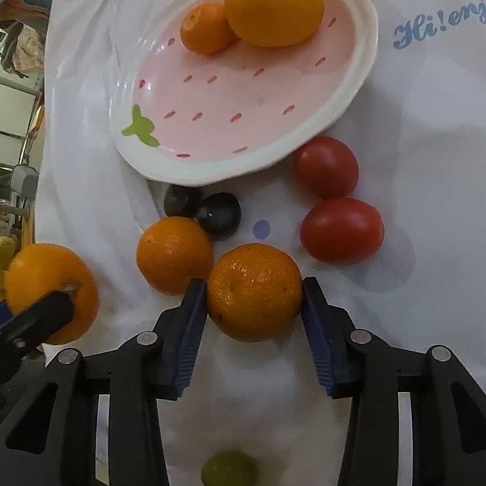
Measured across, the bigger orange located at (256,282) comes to 39 mm.
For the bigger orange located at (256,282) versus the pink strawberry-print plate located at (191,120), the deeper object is the pink strawberry-print plate.
